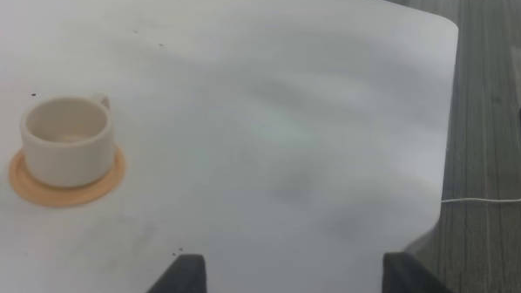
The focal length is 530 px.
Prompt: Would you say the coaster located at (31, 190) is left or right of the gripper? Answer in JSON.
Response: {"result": "left"}

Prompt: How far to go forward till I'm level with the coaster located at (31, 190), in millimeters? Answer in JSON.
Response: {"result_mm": 190}

